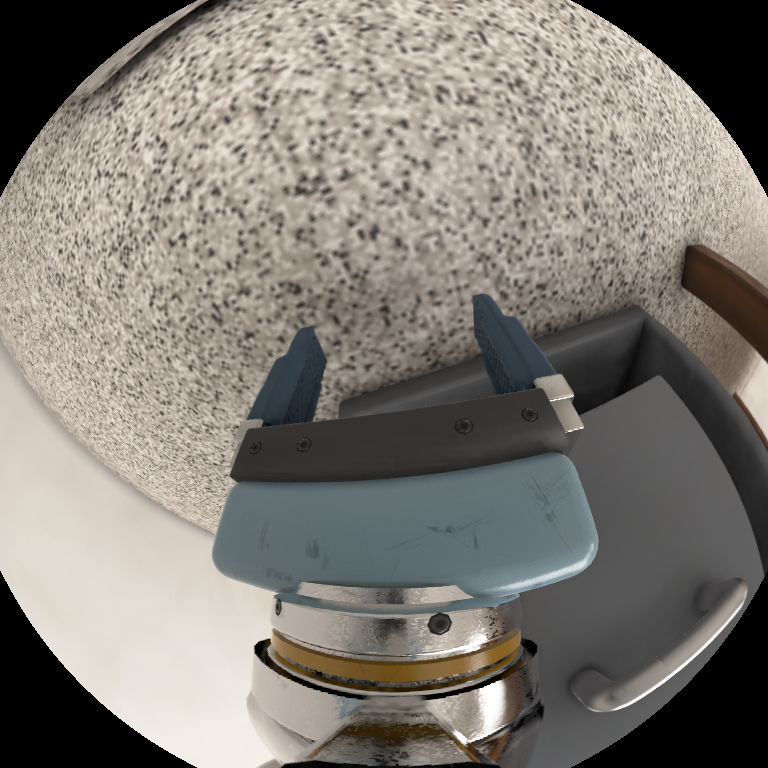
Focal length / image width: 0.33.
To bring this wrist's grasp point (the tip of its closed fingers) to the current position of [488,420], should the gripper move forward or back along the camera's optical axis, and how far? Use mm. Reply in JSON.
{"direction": "back", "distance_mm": 90}

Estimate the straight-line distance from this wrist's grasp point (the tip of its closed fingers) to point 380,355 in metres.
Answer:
0.091

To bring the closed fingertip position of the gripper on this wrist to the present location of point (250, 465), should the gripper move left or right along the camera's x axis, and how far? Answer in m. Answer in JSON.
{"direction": "left", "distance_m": 0.046}

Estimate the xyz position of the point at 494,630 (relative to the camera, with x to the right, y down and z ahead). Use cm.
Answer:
(1.9, 4.3, 2.7)

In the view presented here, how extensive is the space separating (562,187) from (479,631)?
0.267 meters

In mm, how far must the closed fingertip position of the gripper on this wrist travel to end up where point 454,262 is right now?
88

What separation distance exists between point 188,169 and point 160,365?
8.43 inches

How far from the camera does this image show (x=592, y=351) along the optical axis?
0.703ft

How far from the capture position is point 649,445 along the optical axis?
0.117 m

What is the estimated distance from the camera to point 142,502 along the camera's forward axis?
18.65 inches

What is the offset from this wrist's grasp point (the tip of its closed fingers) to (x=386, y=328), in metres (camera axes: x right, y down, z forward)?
(-0.004, -0.016, 0.071)

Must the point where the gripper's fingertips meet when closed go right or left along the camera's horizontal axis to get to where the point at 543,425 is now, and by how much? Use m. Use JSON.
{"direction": "right", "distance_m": 0.033}

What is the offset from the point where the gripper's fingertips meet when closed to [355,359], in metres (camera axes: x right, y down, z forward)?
(-0.033, 0.010, 0.091)

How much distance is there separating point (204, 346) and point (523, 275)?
1.019ft

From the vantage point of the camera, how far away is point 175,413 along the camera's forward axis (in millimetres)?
273

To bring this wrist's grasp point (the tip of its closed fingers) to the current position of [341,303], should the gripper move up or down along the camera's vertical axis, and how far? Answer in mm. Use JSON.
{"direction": "up", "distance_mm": 33}

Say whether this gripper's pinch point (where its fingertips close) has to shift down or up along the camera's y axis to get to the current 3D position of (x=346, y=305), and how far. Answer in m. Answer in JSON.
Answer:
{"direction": "up", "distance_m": 0.032}

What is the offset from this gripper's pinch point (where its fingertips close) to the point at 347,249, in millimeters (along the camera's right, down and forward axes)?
(-33, -68, 23)

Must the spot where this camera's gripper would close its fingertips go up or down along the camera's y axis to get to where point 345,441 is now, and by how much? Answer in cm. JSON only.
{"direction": "down", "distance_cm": 4.8}

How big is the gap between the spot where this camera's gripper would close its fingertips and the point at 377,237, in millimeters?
78
